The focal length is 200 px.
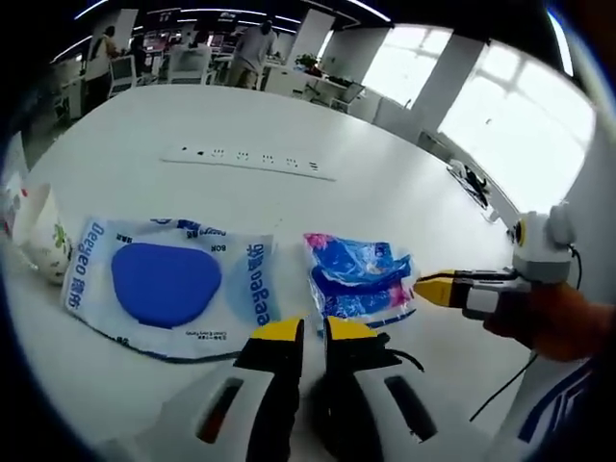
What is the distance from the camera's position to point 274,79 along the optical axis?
7.288 ft

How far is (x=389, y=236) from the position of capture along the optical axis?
30.0 centimetres

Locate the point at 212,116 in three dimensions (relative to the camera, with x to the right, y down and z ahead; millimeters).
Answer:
(-236, -260, 376)

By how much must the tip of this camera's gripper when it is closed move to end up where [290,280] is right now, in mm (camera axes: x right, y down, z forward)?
(-21, -1, 67)

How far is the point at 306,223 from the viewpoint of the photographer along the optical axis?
0.25m

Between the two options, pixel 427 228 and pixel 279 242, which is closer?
pixel 279 242

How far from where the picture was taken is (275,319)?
0.436 ft

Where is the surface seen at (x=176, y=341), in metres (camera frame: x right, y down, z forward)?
(-0.101, 0.082, 0.106)

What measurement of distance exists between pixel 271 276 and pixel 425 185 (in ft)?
1.93

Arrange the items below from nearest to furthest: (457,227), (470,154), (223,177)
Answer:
1. (223,177)
2. (457,227)
3. (470,154)

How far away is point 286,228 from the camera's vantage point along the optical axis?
0.768ft

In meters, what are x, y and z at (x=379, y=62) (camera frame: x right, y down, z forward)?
(1.322, -3.362, 2.898)

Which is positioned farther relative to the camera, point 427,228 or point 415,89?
point 415,89

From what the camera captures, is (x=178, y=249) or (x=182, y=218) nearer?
(x=178, y=249)

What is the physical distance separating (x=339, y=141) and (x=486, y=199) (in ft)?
3.95

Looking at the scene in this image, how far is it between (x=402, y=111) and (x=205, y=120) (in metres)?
1.48

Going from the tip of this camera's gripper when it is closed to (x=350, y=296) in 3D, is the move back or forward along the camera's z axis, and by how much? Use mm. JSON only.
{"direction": "forward", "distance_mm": 67}

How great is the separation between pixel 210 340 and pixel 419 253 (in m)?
0.31

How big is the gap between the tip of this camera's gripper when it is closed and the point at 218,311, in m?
0.08

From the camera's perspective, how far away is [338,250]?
21.2 centimetres

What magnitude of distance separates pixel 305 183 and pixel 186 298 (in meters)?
0.24

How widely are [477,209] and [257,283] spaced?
1.05 m

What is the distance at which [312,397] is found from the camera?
121 mm

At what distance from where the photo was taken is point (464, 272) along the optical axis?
17.5 centimetres

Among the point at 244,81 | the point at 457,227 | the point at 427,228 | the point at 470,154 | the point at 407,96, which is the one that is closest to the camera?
the point at 427,228

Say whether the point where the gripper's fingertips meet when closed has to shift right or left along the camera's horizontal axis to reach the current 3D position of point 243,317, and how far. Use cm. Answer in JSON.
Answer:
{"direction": "left", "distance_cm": 5.3}

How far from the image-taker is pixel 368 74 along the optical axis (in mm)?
3249
